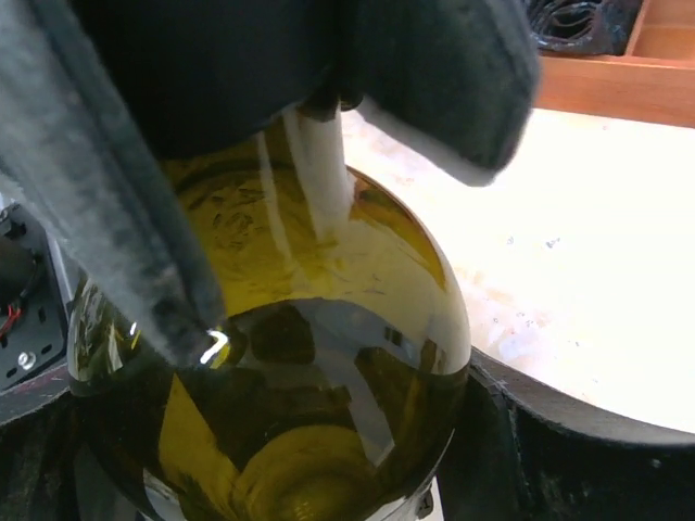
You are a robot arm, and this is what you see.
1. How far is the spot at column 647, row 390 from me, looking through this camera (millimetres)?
270 millimetres
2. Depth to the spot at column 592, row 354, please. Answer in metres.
0.284 metres
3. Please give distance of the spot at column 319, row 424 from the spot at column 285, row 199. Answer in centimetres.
3.7 centimetres
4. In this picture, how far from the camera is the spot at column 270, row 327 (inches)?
2.9 inches
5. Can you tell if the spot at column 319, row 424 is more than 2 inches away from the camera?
yes
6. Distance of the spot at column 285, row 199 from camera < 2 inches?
no
